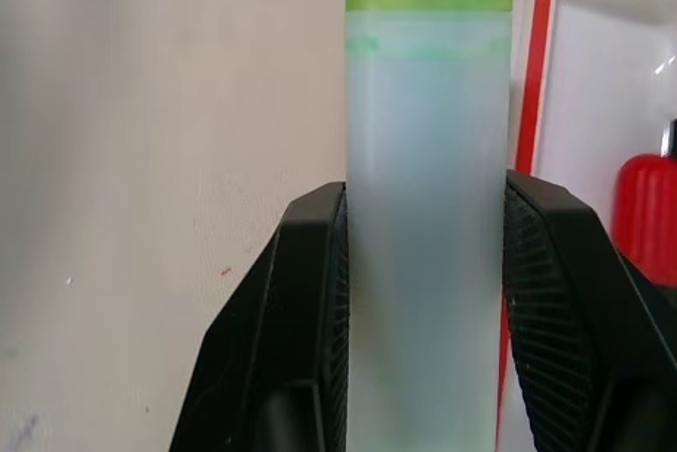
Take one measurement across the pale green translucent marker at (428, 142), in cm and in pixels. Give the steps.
Actual size ≈ 2.4 cm
Opposite edges: (348, 142), (505, 142)
Size in pixels = 505 - 348 = 157 px
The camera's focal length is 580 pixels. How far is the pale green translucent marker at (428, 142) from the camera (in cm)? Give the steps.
Distance = focal length * actual size / size in pixels = 580 * 2.4 / 157 = 8.9 cm
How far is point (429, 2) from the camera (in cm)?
8.3
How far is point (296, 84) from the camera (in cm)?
14.6
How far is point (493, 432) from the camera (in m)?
0.097
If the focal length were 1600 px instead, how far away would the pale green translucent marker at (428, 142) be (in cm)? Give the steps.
Distance = focal length * actual size / size in pixels = 1600 * 2.4 / 157 = 24.5 cm
